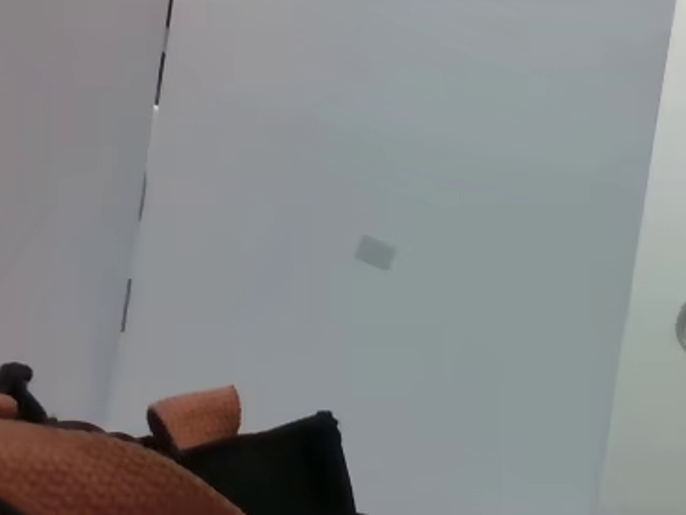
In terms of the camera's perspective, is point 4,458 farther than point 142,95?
No

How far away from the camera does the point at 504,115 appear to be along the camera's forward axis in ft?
2.945

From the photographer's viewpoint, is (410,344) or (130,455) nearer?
(130,455)

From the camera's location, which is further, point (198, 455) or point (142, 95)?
point (142, 95)

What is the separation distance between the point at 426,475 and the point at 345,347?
0.122 meters

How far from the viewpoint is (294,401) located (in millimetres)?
919

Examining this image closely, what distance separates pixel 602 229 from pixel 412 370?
0.188 metres

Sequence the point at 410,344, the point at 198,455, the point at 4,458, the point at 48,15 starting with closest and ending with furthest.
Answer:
the point at 4,458
the point at 198,455
the point at 48,15
the point at 410,344

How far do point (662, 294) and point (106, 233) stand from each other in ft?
4.909

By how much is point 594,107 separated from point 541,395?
0.232m

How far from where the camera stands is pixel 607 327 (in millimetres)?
878

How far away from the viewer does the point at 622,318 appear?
877 millimetres

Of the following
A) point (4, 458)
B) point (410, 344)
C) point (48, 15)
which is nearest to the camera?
point (4, 458)

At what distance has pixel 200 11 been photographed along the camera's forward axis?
37.15 inches

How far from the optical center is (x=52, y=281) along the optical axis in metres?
0.844

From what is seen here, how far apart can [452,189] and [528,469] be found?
233 millimetres

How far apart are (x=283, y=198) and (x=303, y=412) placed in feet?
0.579

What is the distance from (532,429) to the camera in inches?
34.81

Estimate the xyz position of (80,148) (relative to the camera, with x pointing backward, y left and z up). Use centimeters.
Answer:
(-85.3, 19.5, 8.1)

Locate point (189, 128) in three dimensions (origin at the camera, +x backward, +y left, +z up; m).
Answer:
(-0.942, 0.127, 0.107)

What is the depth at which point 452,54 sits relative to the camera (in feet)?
2.974

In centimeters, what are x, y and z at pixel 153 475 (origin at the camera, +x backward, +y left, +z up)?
(-22.4, 3.7, -4.3)

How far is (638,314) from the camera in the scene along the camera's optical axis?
2.182 m
